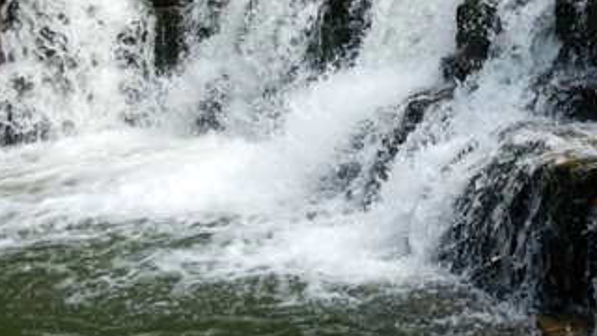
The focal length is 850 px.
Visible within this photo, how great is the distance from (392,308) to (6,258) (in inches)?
121

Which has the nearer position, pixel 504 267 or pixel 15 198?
pixel 504 267

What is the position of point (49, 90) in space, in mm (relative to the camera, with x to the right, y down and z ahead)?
(-2940, -938, 10593)

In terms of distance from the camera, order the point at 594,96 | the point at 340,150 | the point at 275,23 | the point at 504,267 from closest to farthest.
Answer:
the point at 504,267
the point at 594,96
the point at 340,150
the point at 275,23

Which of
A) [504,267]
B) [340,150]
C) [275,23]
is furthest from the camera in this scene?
[275,23]

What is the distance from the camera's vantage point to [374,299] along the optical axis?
5.69 metres

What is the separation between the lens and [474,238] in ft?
19.3

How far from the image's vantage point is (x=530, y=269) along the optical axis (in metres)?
5.39

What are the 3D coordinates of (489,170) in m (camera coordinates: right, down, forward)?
(1.36, 0.02, 5.97)

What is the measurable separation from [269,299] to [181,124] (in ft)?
16.9

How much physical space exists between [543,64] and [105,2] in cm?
595

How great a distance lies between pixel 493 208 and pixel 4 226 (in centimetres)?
415

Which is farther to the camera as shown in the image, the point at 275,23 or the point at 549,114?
the point at 275,23

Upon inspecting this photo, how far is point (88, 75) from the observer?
10821 mm

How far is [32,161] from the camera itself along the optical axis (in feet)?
31.6

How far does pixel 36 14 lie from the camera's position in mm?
10635

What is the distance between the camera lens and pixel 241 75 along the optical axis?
10.4m

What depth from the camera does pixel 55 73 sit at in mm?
10653

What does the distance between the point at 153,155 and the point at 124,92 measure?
1778 mm

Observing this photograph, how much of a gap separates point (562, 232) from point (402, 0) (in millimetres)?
4688

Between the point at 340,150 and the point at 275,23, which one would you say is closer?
the point at 340,150

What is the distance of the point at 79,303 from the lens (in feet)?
19.4

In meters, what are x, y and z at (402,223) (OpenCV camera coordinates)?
(0.81, 0.43, 6.67)
